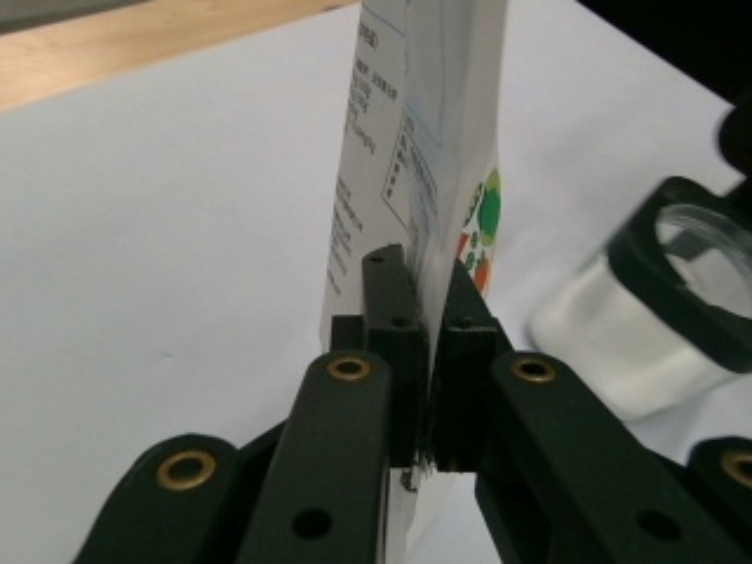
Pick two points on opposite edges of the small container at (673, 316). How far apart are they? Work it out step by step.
Physical size ~ 6.5 cm
Edge pixels: (609, 245), (737, 373)
Size in pixels = sqrt((737 - 609)**2 + (373 - 245)**2) = 181 px
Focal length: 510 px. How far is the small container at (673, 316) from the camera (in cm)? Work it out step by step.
Depth = focal length * physical size / size in pixels = 510 * 6.5 / 181 = 18.3 cm
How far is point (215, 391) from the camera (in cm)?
20.5
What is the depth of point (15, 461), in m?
0.174
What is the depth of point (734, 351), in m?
0.182
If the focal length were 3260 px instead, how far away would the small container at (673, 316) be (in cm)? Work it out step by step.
Depth = focal length * physical size / size in pixels = 3260 * 6.5 / 181 = 117.1 cm
